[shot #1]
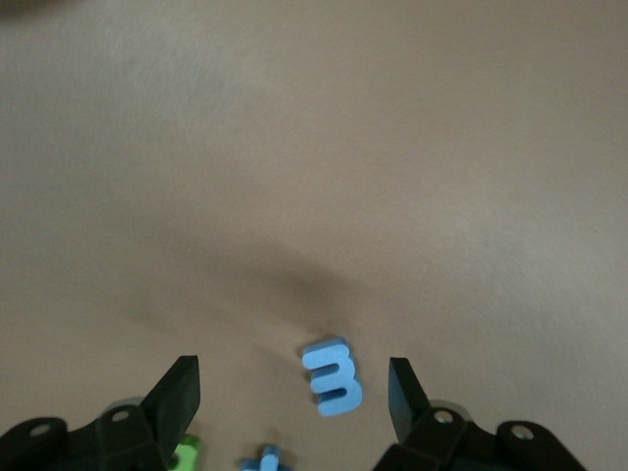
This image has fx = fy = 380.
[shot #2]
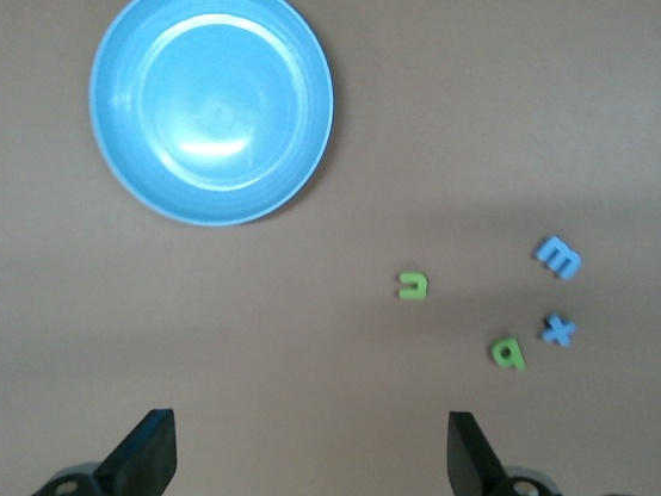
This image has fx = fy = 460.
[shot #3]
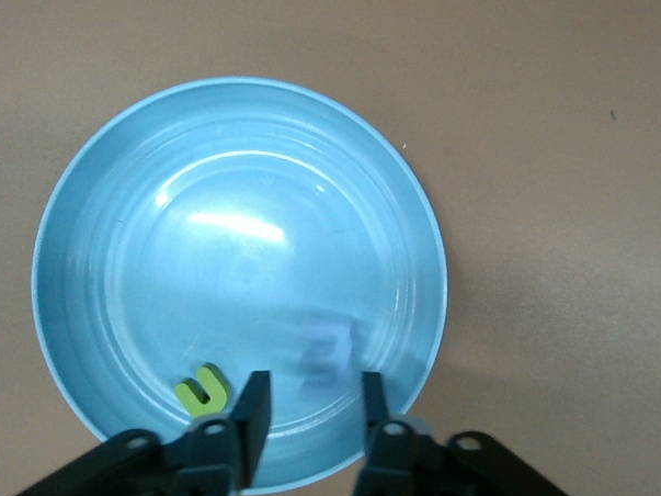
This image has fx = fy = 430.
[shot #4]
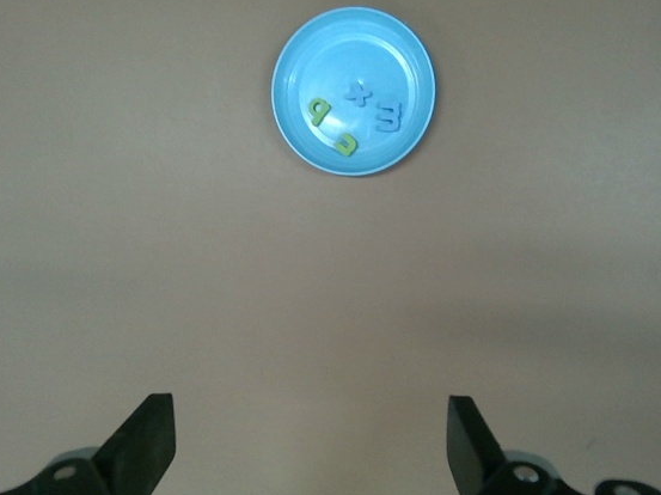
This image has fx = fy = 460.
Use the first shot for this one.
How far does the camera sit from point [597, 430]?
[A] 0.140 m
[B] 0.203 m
[B]

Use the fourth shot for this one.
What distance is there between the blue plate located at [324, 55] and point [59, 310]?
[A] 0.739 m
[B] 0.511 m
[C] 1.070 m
[B]

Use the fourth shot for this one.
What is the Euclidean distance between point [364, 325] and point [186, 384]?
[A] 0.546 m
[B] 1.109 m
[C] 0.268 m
[C]

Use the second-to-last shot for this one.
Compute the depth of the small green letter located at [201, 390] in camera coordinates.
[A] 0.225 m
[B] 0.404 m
[A]

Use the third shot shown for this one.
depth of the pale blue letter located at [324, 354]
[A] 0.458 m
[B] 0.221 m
[B]

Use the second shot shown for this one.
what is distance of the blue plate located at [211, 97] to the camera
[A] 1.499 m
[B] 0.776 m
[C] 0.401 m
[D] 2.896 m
[C]

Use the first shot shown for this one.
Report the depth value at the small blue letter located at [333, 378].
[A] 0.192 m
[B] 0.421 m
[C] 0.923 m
[A]

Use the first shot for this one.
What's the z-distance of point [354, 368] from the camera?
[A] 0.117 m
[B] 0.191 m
[B]

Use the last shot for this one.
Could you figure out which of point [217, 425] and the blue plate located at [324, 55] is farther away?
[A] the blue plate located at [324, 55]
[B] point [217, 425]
[B]

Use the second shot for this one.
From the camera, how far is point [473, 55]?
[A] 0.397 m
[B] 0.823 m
[A]

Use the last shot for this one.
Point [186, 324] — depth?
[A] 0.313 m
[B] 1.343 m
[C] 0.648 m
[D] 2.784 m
[C]

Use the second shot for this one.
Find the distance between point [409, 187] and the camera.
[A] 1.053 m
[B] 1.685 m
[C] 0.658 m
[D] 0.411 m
[D]

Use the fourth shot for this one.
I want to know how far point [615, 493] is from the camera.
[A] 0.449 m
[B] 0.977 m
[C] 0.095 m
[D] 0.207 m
[C]

